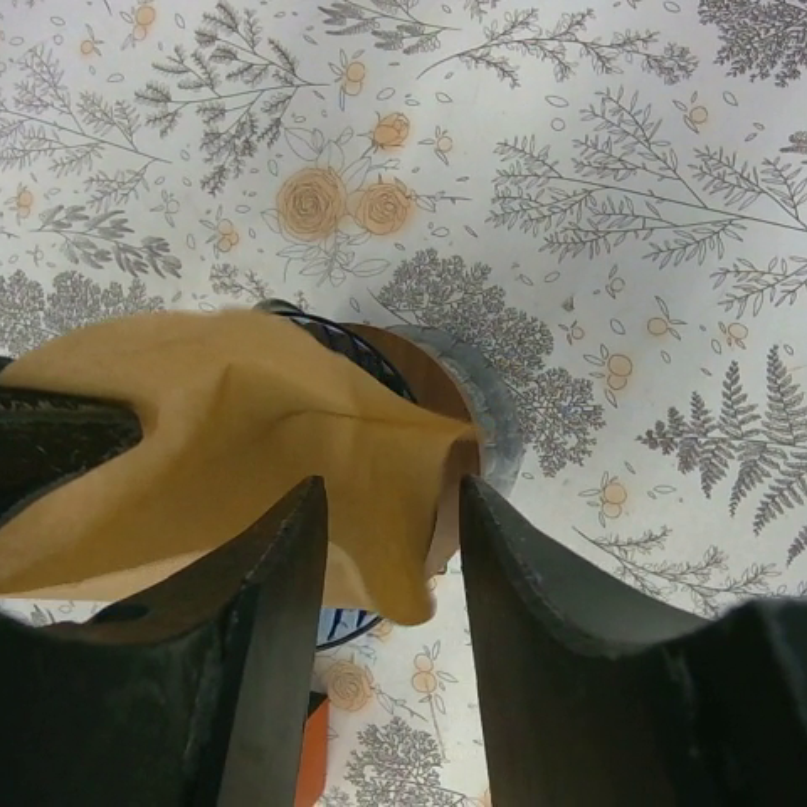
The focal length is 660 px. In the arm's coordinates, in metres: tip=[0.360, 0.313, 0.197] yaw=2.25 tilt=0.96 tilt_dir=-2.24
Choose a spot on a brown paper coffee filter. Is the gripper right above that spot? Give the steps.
Brown paper coffee filter: at (249, 411)
Where the gripper would land: (399, 494)
Gap right in the picture: about -0.035 m
Gap up in the picture: about 0.020 m
Picture right, in the arm's axes = (cos(yaw), sin(yaw)) = (cos(2.25), sin(2.25)) = (-0.628, 0.778)
Picture up, in the arm's axes = (-sin(yaw), cos(yaw)) = (-0.778, -0.628)
Move = gap right * picture right + gap up * picture up = -0.035 * (-0.628, 0.778) + 0.020 * (-0.778, -0.628) = (0.006, -0.040) m
Goal = tip + move = (0.360, 0.313) + (0.006, -0.040) = (0.366, 0.273) m
Distance to move = sqrt(0.006^2 + (-0.040)^2) = 0.040 m
Lined up (within 0.02 m)? 0.040 >= 0.02, so no
